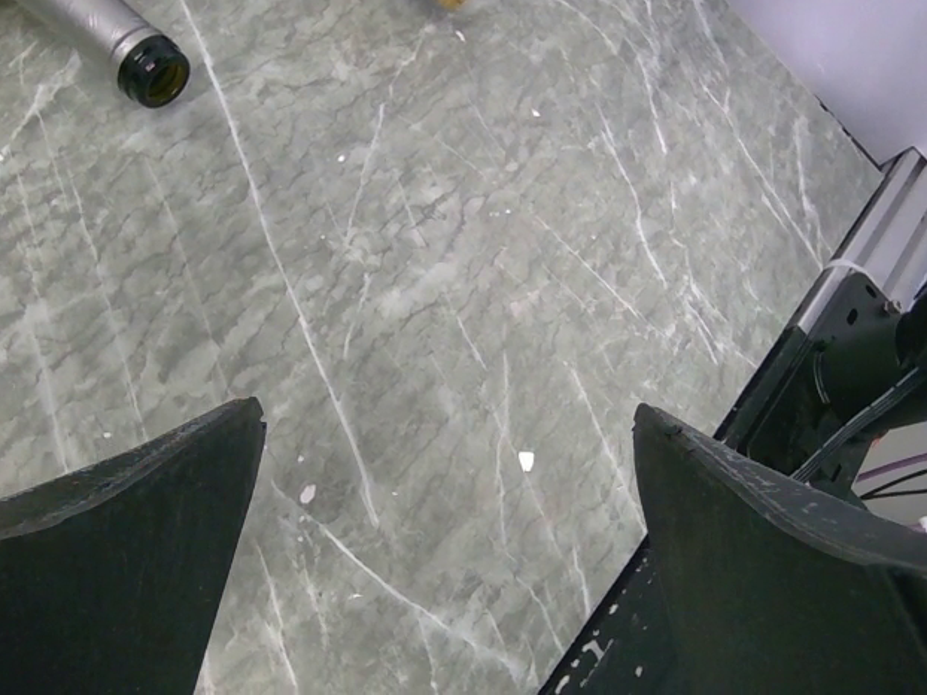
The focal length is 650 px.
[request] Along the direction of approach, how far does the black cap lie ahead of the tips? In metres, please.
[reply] around 0.16 m
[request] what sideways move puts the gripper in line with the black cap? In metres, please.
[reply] left: 0.12 m
